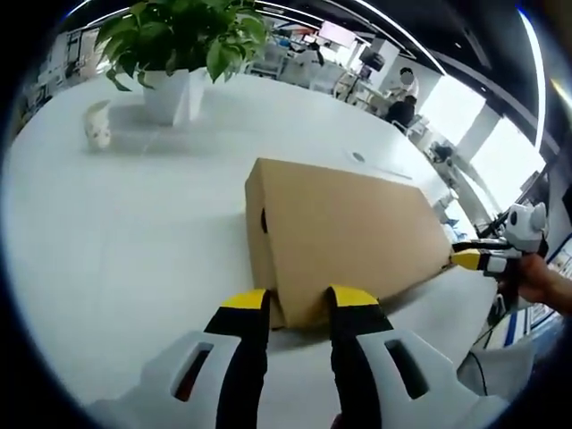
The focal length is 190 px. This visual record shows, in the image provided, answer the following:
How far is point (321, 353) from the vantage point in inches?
6.45

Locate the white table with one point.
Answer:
(125,223)

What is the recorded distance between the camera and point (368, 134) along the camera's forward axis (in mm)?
671

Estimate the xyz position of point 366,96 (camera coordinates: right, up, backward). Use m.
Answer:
(1.670, 2.565, -3.583)

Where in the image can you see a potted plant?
(179, 45)

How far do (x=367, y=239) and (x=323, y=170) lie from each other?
8.3 cm

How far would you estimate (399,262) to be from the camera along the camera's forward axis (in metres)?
0.161

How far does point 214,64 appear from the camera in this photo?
0.190 metres

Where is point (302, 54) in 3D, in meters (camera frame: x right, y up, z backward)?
(0.123, 2.267, -2.119)

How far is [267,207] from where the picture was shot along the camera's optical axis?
0.145 meters

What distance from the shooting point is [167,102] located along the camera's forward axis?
0.267m

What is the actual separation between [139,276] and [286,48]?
3.192 meters

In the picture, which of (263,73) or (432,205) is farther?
(263,73)

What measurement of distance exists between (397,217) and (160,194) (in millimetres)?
308

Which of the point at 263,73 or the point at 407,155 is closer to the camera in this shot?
the point at 407,155

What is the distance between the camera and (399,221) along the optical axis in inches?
7.76

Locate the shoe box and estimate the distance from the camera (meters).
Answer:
[344,228], 0.158 meters

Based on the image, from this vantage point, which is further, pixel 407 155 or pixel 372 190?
pixel 407 155

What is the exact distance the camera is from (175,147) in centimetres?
27.8

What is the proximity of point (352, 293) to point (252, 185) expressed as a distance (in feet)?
0.429
